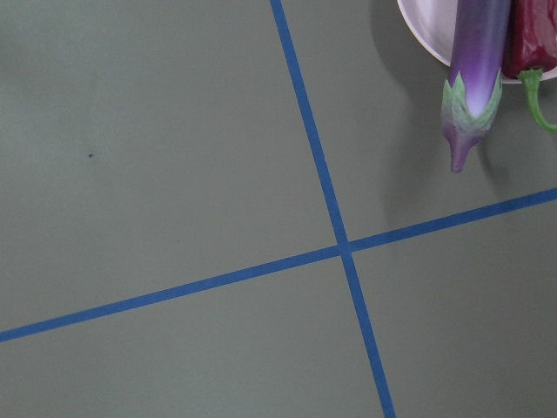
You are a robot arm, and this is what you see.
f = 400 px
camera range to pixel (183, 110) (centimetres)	39.3
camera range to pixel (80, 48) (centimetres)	40.7
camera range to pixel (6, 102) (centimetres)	41.6
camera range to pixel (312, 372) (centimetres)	37.7
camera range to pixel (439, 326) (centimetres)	36.3
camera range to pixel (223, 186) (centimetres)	38.7
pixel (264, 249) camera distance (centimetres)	38.2
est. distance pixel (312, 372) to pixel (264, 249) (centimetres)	12.3
